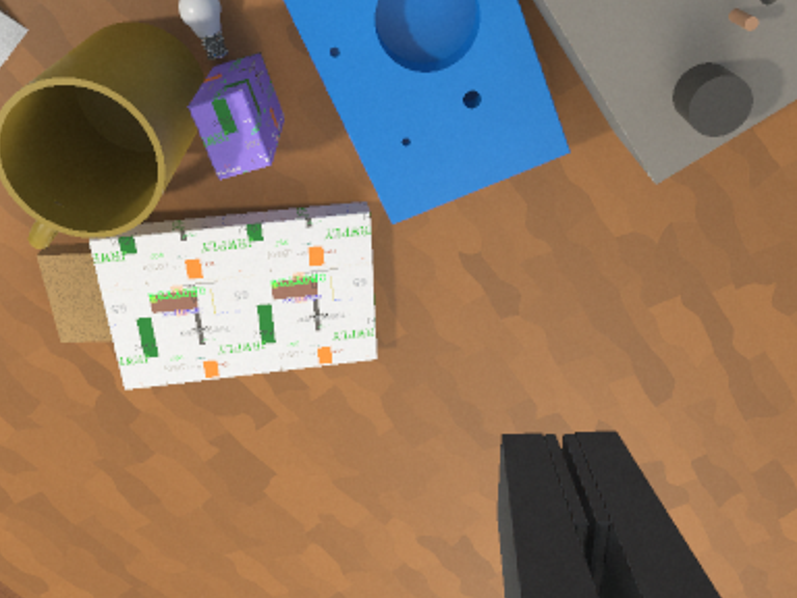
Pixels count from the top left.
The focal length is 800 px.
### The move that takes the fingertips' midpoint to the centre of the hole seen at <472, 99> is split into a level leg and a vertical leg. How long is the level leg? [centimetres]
6.3

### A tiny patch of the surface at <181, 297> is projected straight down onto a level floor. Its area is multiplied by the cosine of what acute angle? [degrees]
8

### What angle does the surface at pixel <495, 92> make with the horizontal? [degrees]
0

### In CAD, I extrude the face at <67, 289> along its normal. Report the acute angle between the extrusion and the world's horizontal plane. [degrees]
90

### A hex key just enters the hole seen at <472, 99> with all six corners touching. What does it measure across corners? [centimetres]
0.9

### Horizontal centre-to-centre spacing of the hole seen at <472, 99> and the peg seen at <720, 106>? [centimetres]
9.9

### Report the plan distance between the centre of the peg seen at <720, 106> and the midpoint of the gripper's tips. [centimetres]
13.4

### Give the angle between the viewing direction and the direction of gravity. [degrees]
31

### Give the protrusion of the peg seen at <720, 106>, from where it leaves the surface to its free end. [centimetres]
2.1

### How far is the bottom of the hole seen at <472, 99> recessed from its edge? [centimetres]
1.3

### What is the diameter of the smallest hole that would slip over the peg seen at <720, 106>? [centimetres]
2.7

